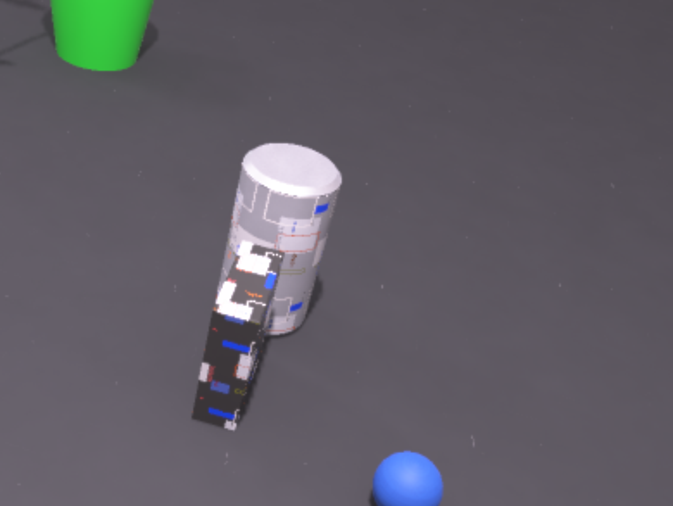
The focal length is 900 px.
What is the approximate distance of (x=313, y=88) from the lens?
1.015 m

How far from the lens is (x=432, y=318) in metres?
0.696

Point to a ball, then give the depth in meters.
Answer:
(408, 487), 0.496 meters

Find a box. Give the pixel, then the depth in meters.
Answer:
(237, 335), 0.507 meters

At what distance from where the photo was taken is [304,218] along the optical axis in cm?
57.5

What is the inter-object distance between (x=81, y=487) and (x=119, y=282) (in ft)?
0.635

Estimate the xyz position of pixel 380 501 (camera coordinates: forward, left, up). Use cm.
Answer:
(50.4, -2.5, -13.9)

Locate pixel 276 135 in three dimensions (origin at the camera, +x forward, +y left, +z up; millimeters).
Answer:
(897, 60, 117)

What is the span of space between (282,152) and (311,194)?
0.157 feet

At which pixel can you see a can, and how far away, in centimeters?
(285, 221), 57.4 centimeters

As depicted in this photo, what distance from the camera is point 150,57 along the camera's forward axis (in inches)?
38.89

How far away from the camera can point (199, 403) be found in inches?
21.17

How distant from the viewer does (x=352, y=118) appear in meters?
0.972

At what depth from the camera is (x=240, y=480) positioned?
1.688 ft

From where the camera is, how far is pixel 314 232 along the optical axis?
0.588 metres
